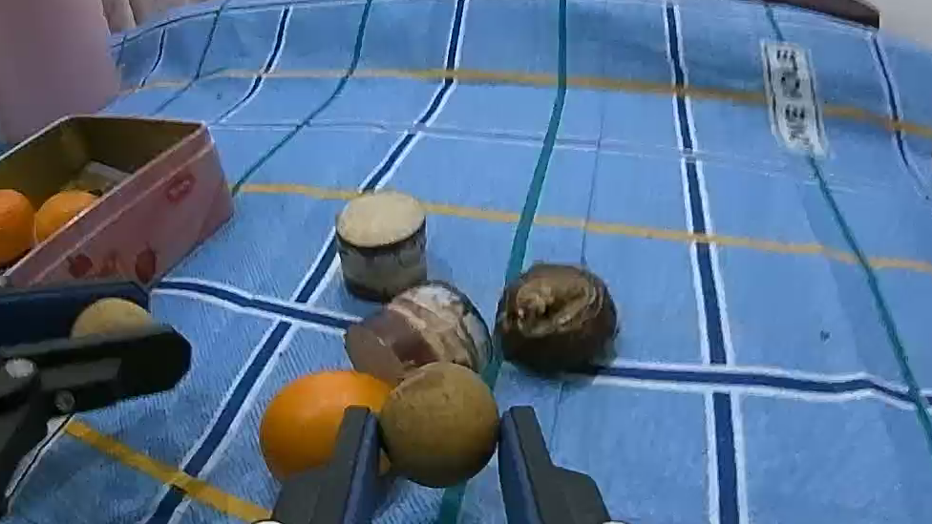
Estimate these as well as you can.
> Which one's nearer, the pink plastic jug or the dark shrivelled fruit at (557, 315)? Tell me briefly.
The dark shrivelled fruit sits closer.
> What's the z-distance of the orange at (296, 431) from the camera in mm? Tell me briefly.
139 millimetres, roughly.
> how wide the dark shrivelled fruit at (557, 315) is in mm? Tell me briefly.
Probably around 38 millimetres.
